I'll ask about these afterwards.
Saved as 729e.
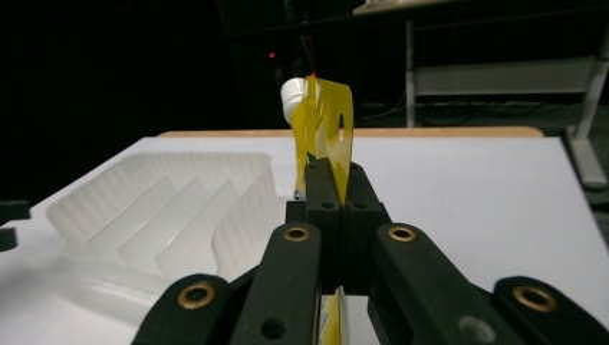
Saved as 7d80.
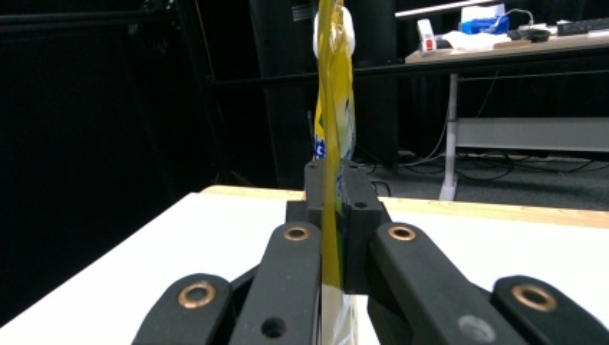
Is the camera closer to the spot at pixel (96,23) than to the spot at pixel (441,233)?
no
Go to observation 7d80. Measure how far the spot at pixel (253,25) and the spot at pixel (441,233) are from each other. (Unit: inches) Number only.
45.1
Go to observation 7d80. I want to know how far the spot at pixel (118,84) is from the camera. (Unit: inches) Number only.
46.0
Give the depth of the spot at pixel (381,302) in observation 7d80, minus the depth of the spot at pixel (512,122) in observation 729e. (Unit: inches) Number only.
-63.6
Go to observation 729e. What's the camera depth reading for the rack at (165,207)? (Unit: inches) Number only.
13.6
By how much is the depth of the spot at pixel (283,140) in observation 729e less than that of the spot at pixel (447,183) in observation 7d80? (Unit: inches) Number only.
40.3
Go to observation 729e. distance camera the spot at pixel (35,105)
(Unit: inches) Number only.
43.5
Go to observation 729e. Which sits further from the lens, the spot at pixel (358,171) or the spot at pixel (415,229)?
spot at pixel (358,171)
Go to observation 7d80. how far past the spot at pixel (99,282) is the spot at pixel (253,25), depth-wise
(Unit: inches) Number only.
32.7
